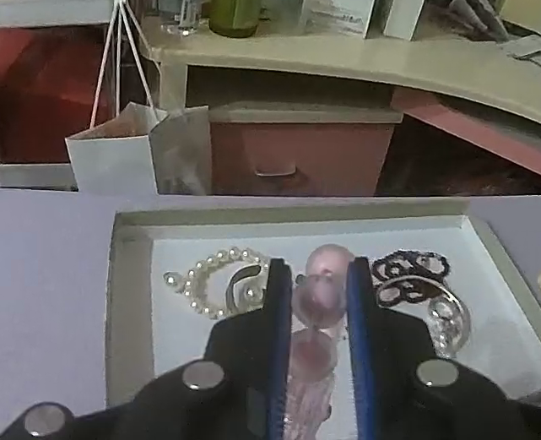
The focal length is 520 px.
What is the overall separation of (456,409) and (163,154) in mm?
640

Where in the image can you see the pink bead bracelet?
(311, 361)

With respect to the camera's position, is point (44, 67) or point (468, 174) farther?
point (468, 174)

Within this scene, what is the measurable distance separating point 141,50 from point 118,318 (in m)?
0.43

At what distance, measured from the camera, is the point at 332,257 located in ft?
0.44

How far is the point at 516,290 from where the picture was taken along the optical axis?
0.38 meters

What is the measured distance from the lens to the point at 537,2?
0.83m

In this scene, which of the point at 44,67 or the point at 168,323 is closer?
the point at 168,323

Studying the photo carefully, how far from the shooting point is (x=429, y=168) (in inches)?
43.86

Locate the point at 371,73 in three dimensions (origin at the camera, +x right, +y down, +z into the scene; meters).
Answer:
(0.142, -0.207, 0.703)

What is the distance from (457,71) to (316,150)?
258mm

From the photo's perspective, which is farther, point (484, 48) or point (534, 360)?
point (484, 48)

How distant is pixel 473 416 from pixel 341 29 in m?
0.78

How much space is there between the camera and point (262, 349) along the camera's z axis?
3.45 inches

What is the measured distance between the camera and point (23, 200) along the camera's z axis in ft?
1.34

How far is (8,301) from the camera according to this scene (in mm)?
334

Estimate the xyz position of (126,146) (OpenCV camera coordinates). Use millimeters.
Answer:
(-181, -88, 627)

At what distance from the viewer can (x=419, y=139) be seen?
1123 mm
